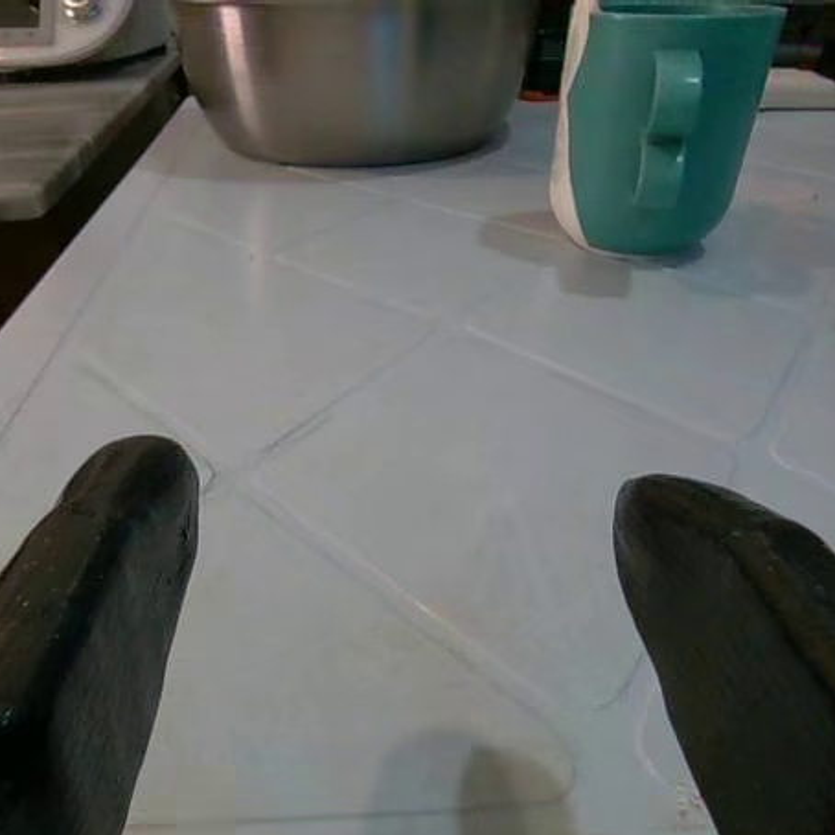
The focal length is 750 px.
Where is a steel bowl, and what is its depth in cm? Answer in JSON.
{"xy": [302, 81], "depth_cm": 42.9}
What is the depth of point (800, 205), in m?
0.40
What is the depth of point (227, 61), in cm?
44.2
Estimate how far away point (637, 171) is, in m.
0.29
